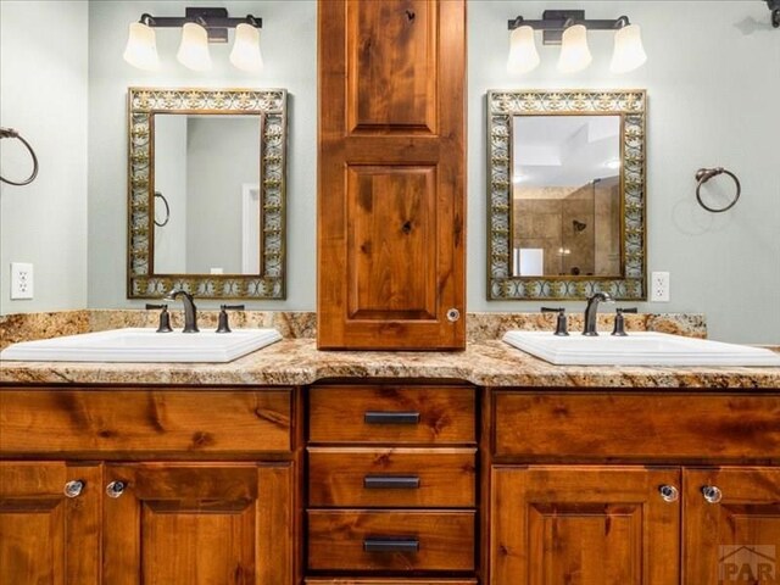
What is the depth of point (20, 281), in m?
1.415
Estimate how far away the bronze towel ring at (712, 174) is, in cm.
161.3
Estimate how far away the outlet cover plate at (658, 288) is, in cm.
164.1
